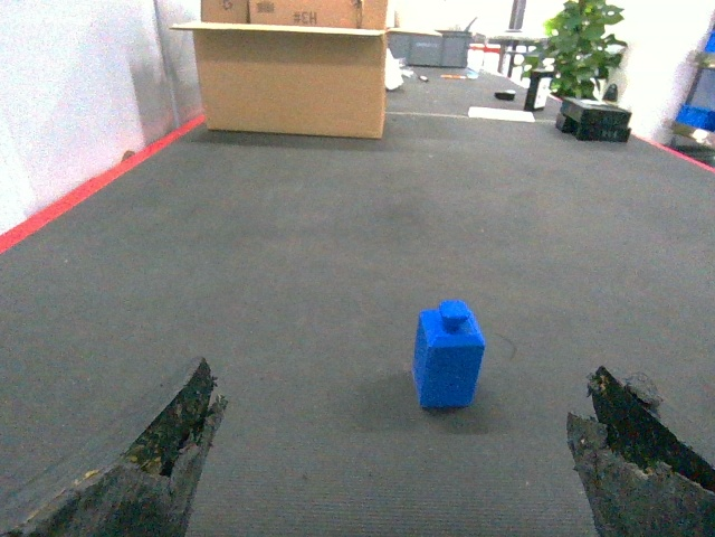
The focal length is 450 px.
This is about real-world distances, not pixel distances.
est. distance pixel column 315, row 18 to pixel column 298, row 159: 0.357 m
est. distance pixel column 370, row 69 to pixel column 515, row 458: 0.972 m
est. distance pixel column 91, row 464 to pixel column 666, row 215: 0.935 m
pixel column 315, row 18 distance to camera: 1.049 m
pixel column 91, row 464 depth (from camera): 0.066 m
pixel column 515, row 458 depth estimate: 0.344 m
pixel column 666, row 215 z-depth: 0.794 m
